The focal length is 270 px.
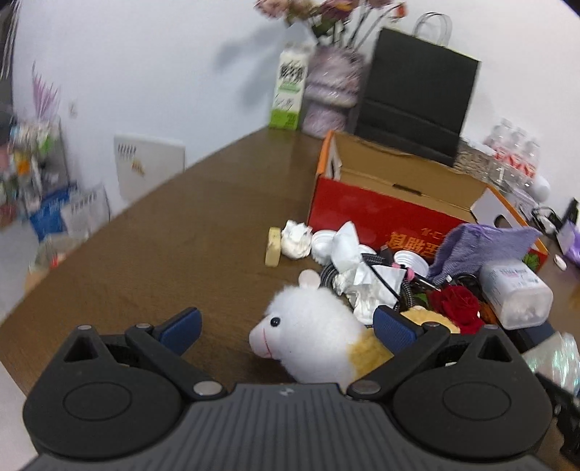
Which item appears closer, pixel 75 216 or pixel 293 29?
pixel 293 29

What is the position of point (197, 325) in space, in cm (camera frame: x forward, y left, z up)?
(13.7, 4.9, -4.5)

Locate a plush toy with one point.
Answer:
[308, 344]

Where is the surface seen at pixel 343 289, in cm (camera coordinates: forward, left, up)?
(21.1, -4.4, -3.7)

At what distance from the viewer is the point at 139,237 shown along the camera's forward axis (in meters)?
0.25

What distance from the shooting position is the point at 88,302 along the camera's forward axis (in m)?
0.17

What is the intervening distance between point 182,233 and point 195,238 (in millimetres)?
17

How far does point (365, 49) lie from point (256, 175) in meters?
0.50

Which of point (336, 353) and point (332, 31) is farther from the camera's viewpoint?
point (332, 31)

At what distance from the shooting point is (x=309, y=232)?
0.848 ft

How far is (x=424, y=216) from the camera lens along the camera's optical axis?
9.67 inches

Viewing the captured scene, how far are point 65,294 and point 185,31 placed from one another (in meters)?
0.91

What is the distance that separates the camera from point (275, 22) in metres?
0.59

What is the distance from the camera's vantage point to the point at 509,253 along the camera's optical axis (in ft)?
0.73

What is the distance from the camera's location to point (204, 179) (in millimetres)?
366

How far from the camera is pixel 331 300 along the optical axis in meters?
0.16

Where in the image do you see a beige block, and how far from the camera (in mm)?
(274, 246), 240 mm

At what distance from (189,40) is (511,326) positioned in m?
1.05
